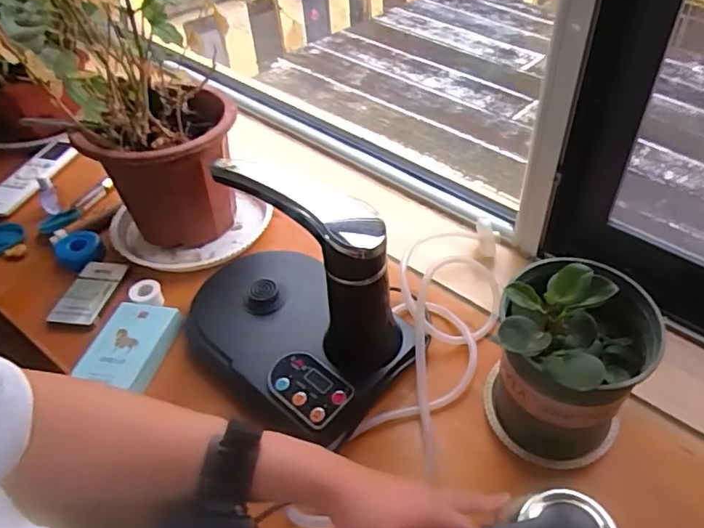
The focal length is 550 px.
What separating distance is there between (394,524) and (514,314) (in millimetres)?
192

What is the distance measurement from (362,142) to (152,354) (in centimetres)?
46.6

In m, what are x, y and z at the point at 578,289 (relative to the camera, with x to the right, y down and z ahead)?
(0.183, 0.021, 0.417)

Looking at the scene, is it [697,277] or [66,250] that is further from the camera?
[66,250]

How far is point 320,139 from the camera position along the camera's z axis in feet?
3.159

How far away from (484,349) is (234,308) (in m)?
0.305

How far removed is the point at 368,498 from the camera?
0.423m

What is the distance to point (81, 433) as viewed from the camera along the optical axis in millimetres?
418

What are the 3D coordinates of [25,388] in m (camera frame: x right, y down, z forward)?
(-0.203, 0.078, 0.404)

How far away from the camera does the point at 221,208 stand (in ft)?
2.660

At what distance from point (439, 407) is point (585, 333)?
207mm

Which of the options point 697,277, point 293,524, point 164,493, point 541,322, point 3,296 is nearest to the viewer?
point 164,493

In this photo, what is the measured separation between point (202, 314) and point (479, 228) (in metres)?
0.370

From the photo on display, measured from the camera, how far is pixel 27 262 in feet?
2.731

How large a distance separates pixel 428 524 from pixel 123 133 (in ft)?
1.835

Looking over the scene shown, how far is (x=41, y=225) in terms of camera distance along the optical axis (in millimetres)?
853

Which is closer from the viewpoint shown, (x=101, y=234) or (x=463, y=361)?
(x=463, y=361)

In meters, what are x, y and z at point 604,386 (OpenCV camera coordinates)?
(0.214, 0.104, 0.438)

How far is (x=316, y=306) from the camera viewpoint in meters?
0.694

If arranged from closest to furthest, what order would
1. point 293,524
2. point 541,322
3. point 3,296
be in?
point 541,322 → point 293,524 → point 3,296

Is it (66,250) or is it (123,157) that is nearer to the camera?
(123,157)

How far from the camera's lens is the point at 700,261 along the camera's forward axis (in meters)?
0.645

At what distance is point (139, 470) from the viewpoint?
1.383 ft
